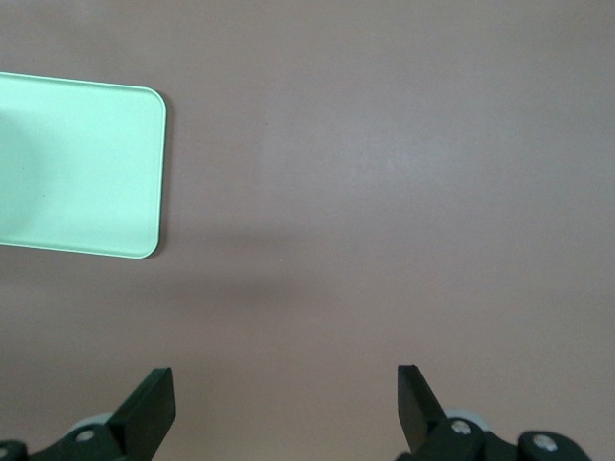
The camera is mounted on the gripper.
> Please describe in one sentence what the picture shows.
The picture shows a plain greyish-brown surface with a light green, round-cornered tray partly in view at the left and dark gripper fingers along the bottom edge.
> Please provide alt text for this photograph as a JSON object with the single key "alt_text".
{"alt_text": "A mint-green tray with rounded corners on a plain greyish-brown surface, with two black gripper fingers at the bottom edge."}
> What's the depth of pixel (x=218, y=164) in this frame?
about 23.5 inches
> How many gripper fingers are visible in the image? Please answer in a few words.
Two gripper fingers.
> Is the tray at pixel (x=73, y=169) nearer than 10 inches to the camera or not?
no
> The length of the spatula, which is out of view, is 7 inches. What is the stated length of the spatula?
The stated length of the spatula is 7 inches.
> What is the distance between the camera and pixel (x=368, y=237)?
about 23.7 inches
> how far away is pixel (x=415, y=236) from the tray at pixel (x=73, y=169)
about 21.7 inches
